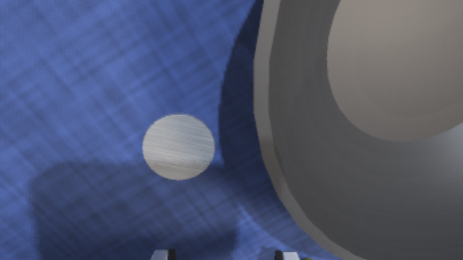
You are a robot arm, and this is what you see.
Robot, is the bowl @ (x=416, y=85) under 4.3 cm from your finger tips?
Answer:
no
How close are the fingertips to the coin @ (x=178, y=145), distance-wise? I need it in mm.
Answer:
~44 mm
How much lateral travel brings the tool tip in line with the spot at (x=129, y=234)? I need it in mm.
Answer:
left: 35 mm
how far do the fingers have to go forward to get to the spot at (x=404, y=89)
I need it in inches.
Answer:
~0.8 in
